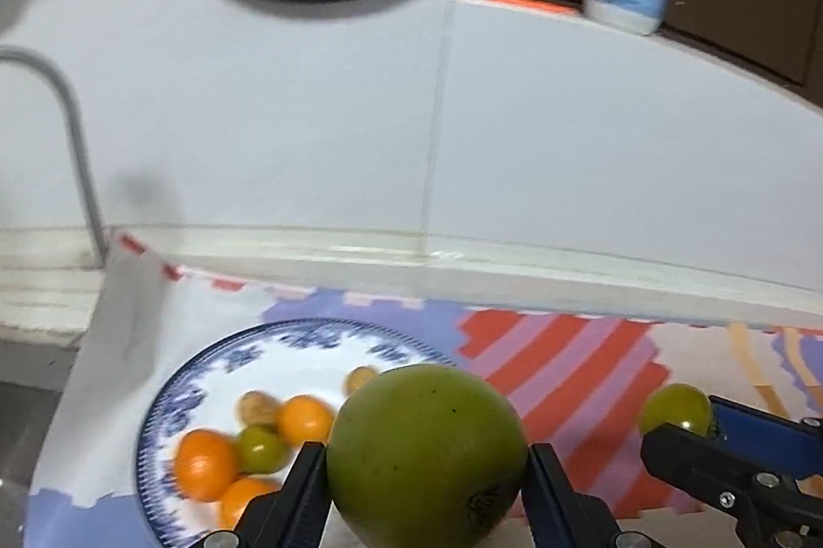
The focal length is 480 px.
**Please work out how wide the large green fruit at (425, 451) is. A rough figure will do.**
2 inches, roughly.

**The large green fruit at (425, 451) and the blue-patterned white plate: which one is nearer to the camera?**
Closer: the large green fruit

